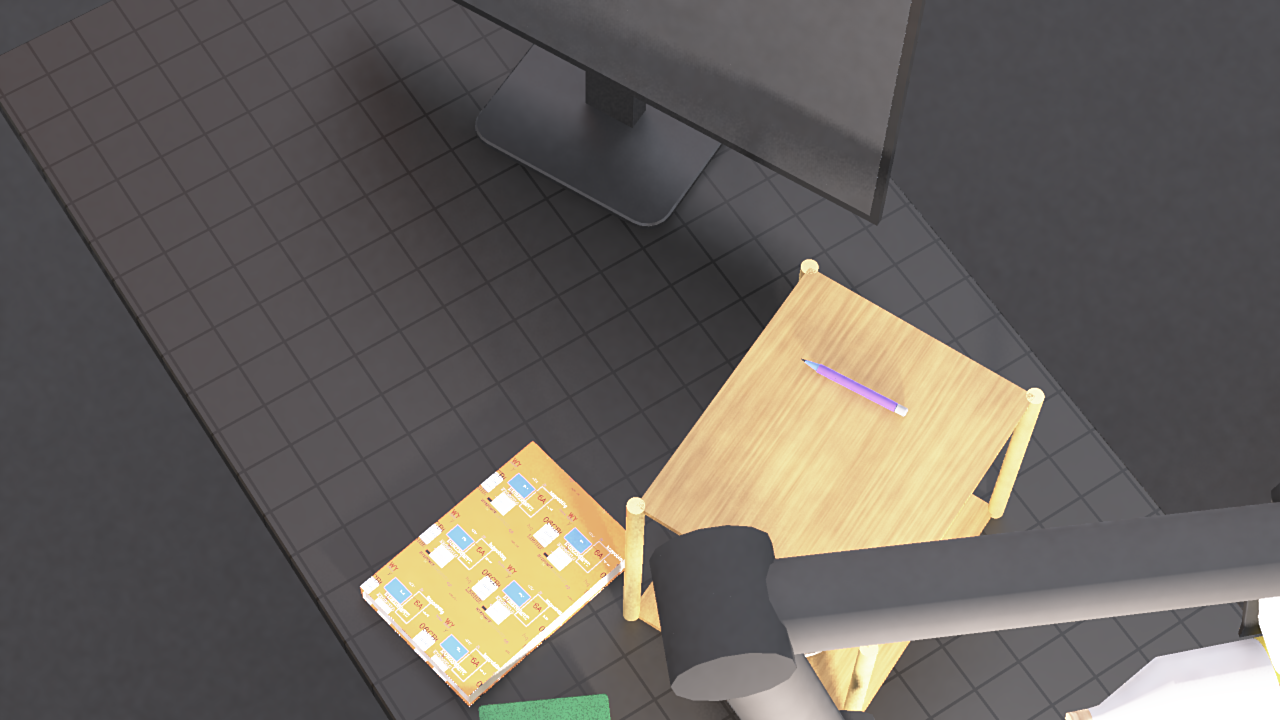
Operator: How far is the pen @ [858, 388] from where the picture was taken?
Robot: 2.11 metres.
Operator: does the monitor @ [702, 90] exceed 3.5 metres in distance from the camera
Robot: No.
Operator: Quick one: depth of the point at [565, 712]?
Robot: 2.19 metres.
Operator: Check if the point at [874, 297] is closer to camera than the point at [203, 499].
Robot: Yes.
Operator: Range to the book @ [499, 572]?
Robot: 2.26 metres.
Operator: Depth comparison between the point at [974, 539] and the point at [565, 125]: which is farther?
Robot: The point at [565, 125].
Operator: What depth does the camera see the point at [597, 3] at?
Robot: 2.33 metres.
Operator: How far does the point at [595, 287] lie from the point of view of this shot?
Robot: 2.43 metres.
